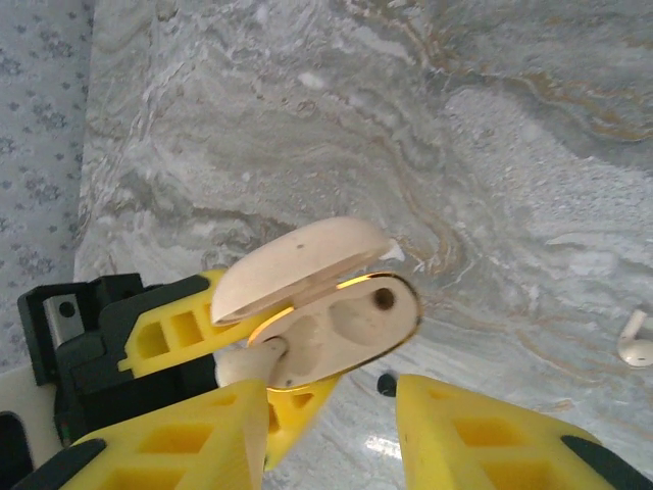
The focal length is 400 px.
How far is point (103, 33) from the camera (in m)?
0.60
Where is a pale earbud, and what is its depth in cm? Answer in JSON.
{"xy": [636, 351], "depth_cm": 21.9}
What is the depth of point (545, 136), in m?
0.26
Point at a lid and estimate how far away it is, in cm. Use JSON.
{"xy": [304, 260], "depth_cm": 10.9}
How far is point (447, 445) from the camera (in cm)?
6.1
